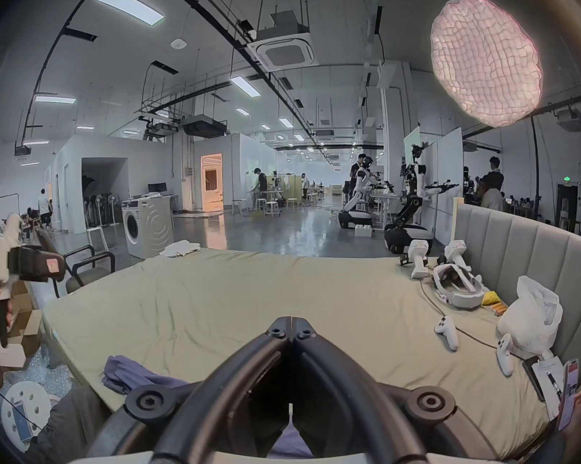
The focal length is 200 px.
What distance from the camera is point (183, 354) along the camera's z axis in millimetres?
435

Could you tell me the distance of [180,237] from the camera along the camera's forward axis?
379.9cm

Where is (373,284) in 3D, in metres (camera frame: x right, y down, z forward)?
(0.363, 0.231, 0.828)

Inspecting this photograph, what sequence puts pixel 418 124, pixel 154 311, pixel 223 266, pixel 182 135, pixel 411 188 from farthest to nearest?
pixel 182 135, pixel 418 124, pixel 411 188, pixel 223 266, pixel 154 311

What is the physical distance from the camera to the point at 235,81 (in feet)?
11.681

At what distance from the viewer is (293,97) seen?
6864 mm

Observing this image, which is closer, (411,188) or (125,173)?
(411,188)

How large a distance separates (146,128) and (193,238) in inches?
217.09

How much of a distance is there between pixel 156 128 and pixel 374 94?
25.349 feet

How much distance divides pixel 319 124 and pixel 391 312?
8117 mm

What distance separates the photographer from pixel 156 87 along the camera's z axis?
5017 mm

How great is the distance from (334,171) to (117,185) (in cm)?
793.2

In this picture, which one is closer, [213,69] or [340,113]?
[213,69]

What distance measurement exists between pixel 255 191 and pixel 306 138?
112.14 inches

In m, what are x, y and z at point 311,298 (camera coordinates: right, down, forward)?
(0.079, 0.254, 0.749)

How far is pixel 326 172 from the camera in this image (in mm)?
7082

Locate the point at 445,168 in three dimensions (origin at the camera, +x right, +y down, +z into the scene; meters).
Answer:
(2.361, -0.970, 2.403)

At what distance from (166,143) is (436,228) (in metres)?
8.938

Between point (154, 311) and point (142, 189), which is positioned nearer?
point (154, 311)

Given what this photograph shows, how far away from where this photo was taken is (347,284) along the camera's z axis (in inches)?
33.35

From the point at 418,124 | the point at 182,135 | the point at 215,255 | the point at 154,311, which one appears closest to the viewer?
the point at 154,311

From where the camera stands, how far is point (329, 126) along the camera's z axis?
717.5cm

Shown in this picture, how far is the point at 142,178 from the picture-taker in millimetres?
5790
